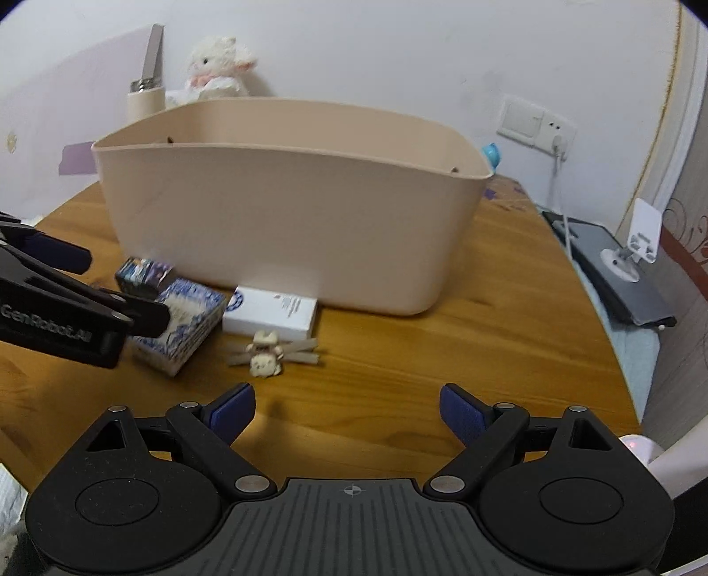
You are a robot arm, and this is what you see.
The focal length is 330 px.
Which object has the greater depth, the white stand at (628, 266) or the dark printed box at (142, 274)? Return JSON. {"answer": "white stand"}
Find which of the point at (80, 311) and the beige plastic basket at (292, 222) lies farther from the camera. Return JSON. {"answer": "beige plastic basket at (292, 222)"}
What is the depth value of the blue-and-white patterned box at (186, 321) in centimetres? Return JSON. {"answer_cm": 18.4}
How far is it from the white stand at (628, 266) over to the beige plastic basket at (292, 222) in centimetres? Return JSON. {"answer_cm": 64.1}
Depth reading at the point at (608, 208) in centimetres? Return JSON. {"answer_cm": 59.2}
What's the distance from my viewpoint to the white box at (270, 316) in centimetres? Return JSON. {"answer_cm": 20.7}
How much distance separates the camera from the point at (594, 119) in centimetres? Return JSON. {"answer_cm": 47.0}
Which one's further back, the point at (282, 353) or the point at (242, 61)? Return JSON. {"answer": "point at (242, 61)"}
